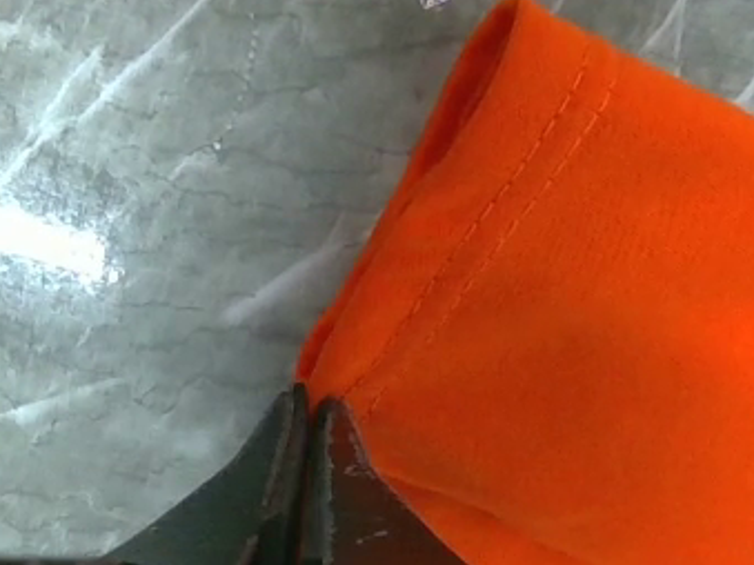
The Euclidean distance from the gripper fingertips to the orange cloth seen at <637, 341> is 62mm.
